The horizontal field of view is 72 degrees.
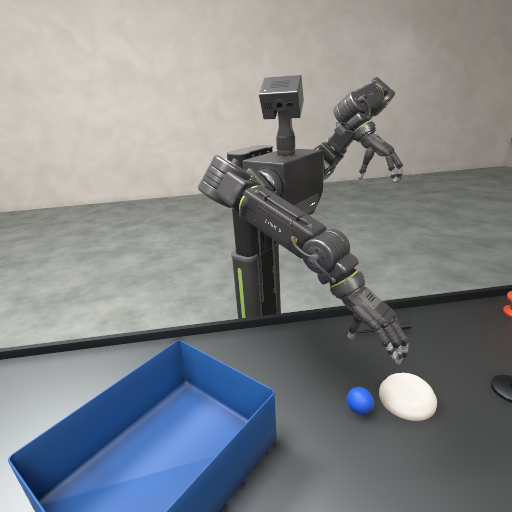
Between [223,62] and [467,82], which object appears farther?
[467,82]

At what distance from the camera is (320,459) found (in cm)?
62.6

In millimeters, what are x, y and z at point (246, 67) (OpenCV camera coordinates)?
(-139, -2759, 5175)

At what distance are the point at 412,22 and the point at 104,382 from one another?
20.806 feet

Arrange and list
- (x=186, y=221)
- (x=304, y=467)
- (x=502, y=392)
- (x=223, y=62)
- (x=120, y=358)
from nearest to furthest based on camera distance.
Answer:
1. (x=304, y=467)
2. (x=502, y=392)
3. (x=120, y=358)
4. (x=186, y=221)
5. (x=223, y=62)

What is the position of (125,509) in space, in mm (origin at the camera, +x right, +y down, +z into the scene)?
(-209, 406, 567)

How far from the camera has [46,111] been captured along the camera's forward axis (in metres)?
5.082

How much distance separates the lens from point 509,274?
9.421ft

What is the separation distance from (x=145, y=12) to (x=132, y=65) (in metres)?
0.681

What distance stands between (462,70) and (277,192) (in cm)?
613.4

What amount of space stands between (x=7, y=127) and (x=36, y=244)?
2.198 metres

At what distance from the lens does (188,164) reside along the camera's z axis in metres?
5.634

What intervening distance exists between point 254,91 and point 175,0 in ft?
5.036

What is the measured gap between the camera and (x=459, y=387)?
753 mm

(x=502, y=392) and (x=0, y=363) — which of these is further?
(x=0, y=363)

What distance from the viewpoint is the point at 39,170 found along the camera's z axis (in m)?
5.392

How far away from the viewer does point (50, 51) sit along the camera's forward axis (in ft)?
15.738

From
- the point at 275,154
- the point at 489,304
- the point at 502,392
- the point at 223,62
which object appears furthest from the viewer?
the point at 223,62

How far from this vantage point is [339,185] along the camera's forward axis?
5.792 m

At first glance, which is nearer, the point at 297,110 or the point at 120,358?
the point at 120,358

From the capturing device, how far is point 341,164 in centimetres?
594.9

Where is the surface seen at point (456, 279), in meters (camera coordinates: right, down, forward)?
(1.617, 0.190, 2.851)

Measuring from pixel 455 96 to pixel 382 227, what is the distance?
3380mm
